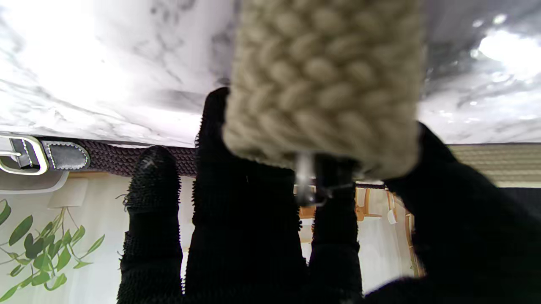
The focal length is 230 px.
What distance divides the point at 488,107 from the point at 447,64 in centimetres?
5.5

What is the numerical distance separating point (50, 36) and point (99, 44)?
0.040ft

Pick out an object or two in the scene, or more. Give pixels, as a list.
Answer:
- weave [325,85]
- metal buckle prong [306,181]

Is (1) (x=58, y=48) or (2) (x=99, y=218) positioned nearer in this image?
(1) (x=58, y=48)

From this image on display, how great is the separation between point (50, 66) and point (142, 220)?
0.066 meters

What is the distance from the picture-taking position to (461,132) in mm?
142

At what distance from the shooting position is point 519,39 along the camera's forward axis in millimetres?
55

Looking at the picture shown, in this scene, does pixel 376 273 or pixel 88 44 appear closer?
pixel 88 44

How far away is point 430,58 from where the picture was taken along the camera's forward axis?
0.065 m

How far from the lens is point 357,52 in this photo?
0.049 m

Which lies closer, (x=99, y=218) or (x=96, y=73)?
(x=96, y=73)

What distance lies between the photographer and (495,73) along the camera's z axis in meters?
0.071

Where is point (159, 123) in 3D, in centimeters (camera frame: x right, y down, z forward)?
(-6.8, -2.0, 14.8)

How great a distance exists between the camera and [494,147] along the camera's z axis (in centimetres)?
16.2

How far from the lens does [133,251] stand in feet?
0.312

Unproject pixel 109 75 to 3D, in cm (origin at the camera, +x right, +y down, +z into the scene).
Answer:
(-5.6, -2.9, 8.3)

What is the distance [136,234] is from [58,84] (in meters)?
0.069

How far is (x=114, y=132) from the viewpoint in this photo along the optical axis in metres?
0.179
